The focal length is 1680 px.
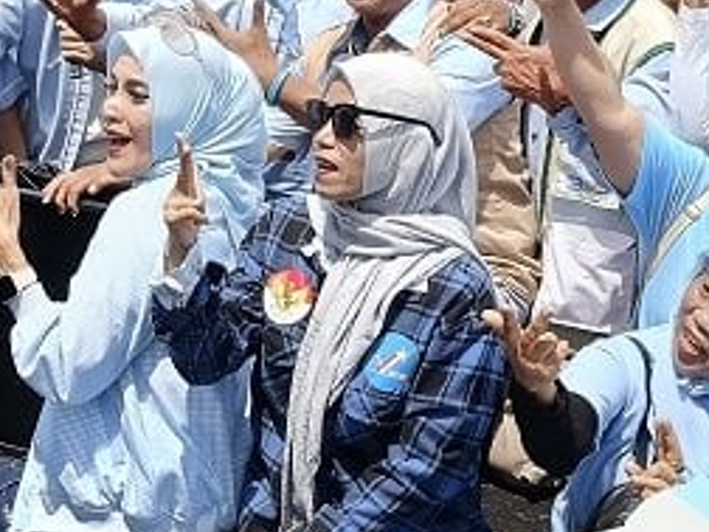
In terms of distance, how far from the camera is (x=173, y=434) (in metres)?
3.55

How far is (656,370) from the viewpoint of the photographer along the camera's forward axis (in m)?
3.18

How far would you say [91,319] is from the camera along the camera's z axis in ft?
11.5

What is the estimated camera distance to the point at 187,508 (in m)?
3.57

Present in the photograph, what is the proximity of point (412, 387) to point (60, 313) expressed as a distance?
2.83 feet

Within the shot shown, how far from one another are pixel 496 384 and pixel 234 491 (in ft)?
2.51

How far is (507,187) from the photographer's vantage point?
4.63 meters

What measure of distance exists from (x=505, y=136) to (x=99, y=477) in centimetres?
164

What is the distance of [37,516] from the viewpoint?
364cm

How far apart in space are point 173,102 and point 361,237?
0.65 meters

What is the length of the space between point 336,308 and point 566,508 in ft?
2.00

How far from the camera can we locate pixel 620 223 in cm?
423

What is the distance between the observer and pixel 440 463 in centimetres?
312

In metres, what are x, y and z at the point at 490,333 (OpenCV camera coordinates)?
(0.25, 0.12, 3.12)

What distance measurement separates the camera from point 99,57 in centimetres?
467

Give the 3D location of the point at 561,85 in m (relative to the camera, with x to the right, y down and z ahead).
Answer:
(0.44, -0.38, 3.56)

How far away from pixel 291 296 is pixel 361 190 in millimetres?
286

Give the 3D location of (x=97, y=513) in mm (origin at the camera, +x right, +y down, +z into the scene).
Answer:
(-554, 530, 3606)
